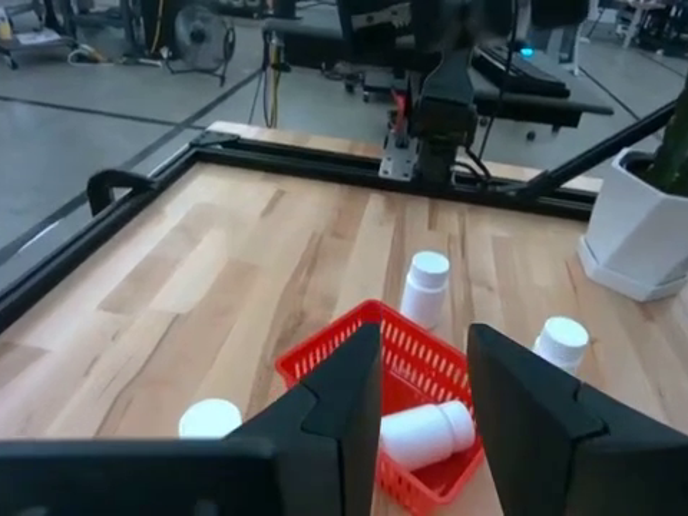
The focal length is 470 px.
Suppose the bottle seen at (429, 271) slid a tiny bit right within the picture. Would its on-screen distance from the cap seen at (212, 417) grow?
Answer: yes
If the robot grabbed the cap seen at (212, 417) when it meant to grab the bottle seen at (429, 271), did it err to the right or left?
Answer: left
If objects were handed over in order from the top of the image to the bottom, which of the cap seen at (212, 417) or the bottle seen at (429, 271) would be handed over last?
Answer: the cap
